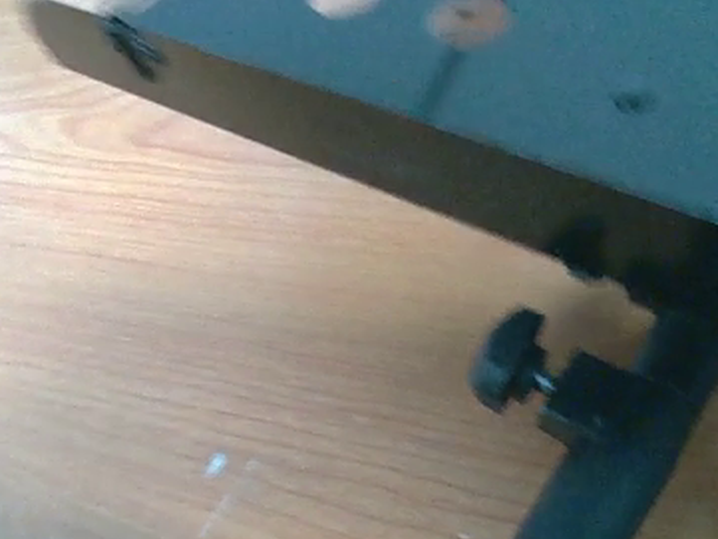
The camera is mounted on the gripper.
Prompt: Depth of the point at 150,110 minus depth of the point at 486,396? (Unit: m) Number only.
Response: 0.171

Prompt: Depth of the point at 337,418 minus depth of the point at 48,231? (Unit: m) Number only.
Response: -0.105

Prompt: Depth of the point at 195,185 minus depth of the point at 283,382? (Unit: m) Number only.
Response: 0.070

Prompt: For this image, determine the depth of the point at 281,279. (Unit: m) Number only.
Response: 0.274

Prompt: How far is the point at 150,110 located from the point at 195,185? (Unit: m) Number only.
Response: 0.064

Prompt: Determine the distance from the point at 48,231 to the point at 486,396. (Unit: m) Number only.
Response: 0.231

